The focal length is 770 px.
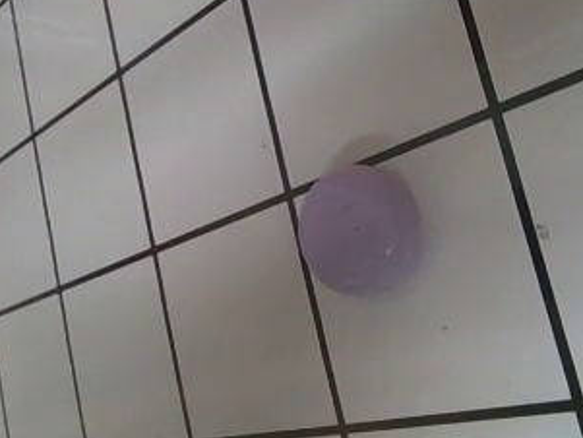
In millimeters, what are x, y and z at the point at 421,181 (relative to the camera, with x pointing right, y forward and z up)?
(48, 288, 14)

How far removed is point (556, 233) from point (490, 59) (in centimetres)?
6.4

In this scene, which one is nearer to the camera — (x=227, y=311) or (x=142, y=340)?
(x=227, y=311)

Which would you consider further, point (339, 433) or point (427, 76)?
point (339, 433)

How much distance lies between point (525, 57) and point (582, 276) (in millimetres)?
74

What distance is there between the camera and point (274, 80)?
337mm

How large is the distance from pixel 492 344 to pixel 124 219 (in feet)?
0.72

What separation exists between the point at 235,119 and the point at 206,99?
2.3 centimetres

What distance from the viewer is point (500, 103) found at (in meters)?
0.27

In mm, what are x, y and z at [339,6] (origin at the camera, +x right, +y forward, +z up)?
(19, 311, 86)

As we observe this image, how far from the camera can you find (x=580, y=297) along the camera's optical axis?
9.86 inches

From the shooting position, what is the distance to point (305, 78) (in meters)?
0.33

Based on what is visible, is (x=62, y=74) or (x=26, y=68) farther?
(x=26, y=68)

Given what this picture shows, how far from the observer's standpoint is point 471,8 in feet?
0.89

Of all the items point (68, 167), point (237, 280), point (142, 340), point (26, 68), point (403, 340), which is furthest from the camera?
point (26, 68)

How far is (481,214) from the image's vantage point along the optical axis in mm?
273

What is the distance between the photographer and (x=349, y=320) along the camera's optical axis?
0.31m

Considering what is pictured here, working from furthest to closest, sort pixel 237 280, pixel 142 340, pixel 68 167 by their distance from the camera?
pixel 68 167 → pixel 142 340 → pixel 237 280

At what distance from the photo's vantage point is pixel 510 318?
26.7 cm

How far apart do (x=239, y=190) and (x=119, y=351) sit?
0.13 m

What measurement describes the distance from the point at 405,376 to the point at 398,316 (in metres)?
0.02

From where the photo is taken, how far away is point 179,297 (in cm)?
38.5

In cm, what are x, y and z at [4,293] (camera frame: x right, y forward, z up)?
(-19.7, 51.1, -5.1)
